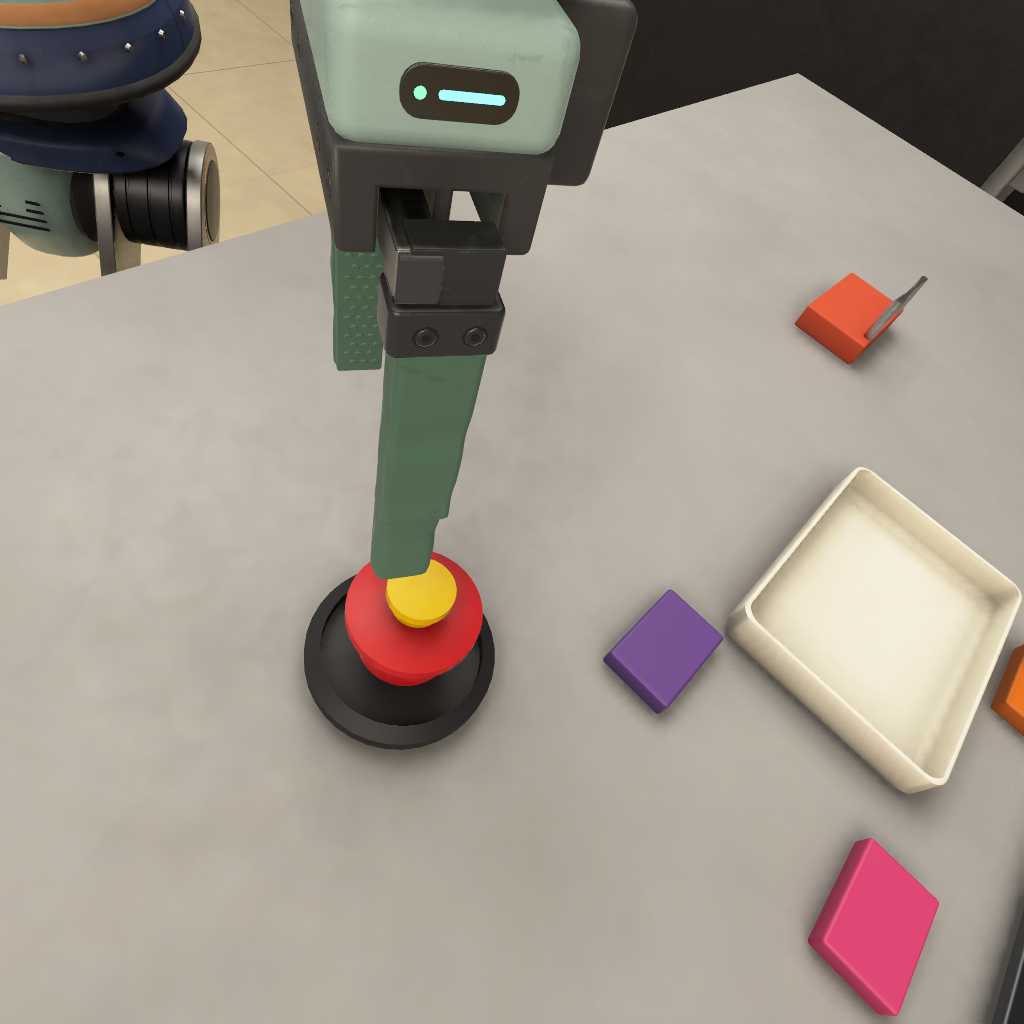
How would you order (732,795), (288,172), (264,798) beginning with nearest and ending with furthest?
(264,798), (732,795), (288,172)

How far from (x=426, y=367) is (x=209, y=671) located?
230mm

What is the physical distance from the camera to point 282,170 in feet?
6.92

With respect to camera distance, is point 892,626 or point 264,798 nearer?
point 264,798

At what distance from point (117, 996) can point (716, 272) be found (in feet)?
2.07

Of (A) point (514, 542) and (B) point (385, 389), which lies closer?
(B) point (385, 389)

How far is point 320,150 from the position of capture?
0.12 m

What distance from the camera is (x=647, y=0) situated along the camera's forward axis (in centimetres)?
238.7

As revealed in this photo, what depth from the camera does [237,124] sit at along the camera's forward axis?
86.03 inches

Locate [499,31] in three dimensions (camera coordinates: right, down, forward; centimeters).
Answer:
(-0.2, -7.1, 9.9)

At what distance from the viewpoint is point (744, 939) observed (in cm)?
29.4

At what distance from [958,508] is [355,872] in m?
0.49

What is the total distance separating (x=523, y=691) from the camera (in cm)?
33.3

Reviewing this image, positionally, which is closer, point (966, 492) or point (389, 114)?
point (389, 114)

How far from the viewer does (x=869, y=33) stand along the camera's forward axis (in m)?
1.17

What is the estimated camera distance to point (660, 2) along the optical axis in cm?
236.1

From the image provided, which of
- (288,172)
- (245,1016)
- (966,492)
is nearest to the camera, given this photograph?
(245,1016)

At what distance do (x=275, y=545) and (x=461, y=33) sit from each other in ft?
0.93

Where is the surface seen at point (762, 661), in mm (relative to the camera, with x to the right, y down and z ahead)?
(140, 84, 372)

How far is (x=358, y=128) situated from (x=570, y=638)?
288 mm

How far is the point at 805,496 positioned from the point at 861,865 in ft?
0.79

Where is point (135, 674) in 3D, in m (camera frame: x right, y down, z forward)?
(-0.165, 0.071, 0.291)

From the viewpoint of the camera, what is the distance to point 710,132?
30.74 inches
